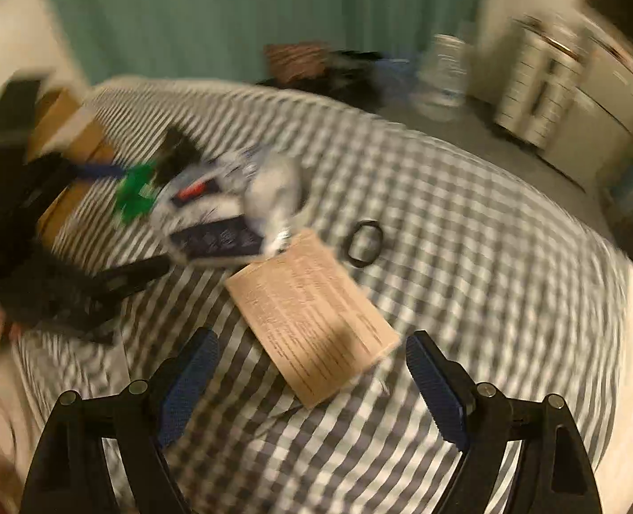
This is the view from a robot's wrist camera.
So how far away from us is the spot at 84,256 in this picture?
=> 24.4 centimeters
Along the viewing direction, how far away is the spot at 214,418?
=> 16.7 centimeters
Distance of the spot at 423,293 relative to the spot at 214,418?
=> 18.5 centimeters
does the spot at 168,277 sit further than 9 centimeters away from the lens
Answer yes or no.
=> Yes
